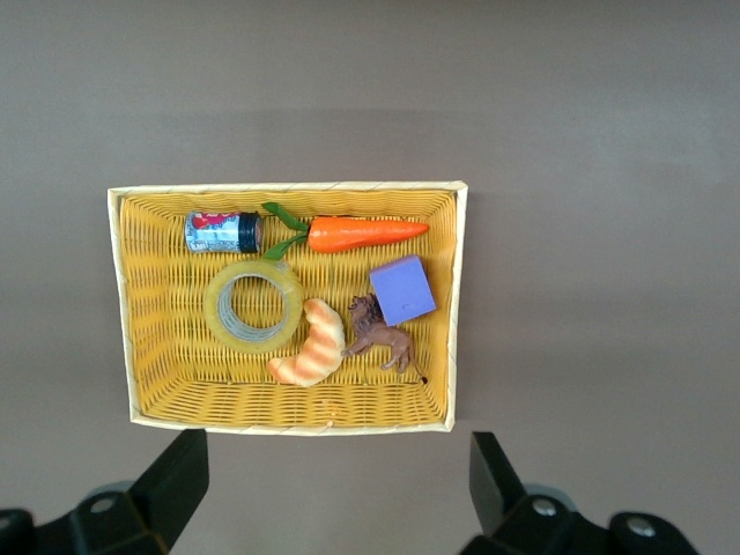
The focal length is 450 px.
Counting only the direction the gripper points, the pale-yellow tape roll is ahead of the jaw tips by 14 inches.
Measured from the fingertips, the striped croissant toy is 15 inches away.
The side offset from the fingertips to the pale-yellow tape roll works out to 5 inches to the left.
